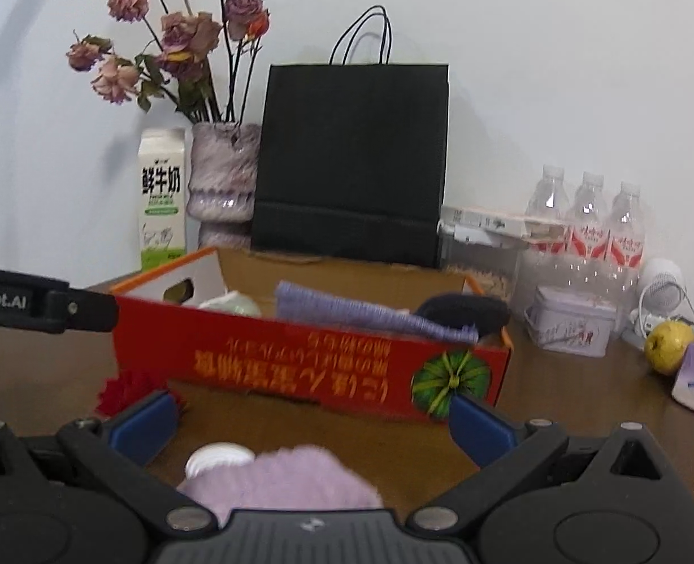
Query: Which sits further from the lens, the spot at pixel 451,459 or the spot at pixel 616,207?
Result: The spot at pixel 616,207 sits farther back.
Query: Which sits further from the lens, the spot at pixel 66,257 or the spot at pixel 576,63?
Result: The spot at pixel 66,257 sits farther back.
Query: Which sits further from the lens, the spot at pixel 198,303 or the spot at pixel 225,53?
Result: The spot at pixel 225,53 sits farther back.
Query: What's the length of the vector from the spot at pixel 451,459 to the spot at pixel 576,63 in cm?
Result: Estimated: 56.8 cm.
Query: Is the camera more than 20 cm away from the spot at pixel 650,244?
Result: Yes.
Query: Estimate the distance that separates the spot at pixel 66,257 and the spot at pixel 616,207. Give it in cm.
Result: 114.7 cm or so.
